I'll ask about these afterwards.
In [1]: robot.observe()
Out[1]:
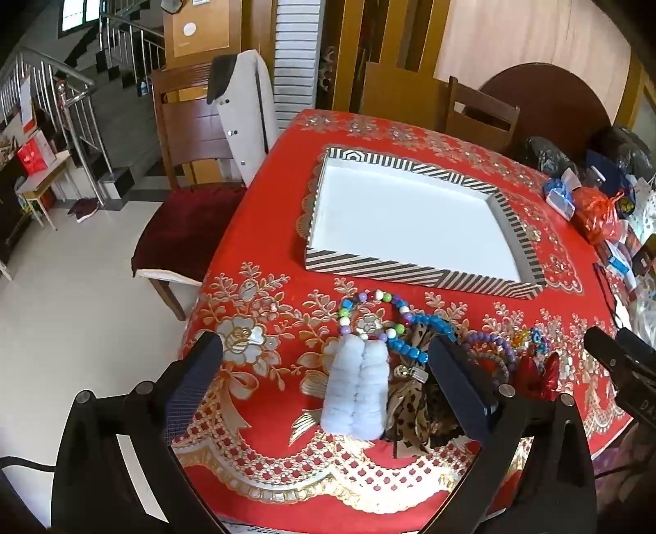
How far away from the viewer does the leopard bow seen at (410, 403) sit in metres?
Roughly 0.166 m
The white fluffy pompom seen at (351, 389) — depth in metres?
Roughly 0.170 m
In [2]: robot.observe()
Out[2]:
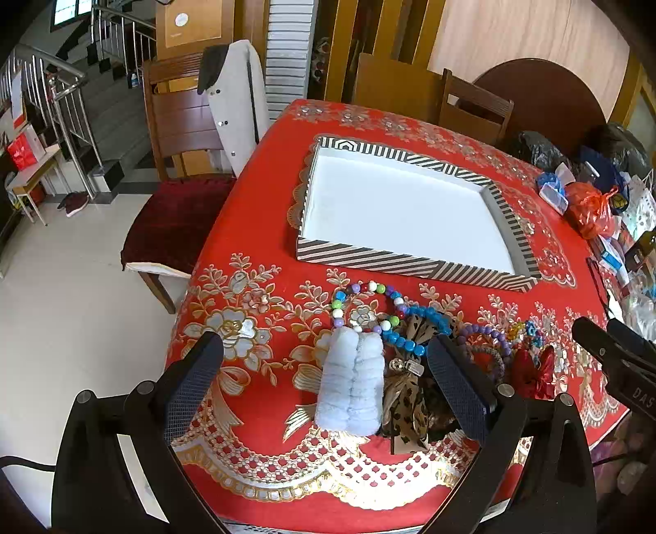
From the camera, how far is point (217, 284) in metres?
Roughly 0.237 m
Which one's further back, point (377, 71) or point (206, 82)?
Point (377, 71)
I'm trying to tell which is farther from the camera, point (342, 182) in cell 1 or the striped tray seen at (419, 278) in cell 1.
Point (342, 182) in cell 1
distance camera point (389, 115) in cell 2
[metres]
Roughly 0.581 m
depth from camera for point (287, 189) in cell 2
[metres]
Roughly 0.333 m
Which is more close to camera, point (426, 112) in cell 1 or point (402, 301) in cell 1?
Point (402, 301) in cell 1
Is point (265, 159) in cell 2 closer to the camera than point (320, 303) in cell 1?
No
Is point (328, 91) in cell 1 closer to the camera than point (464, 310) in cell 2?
No
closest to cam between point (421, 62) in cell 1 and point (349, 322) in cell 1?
Point (349, 322) in cell 1
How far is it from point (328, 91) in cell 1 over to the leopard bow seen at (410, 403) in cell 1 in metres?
Roughly 1.304 m
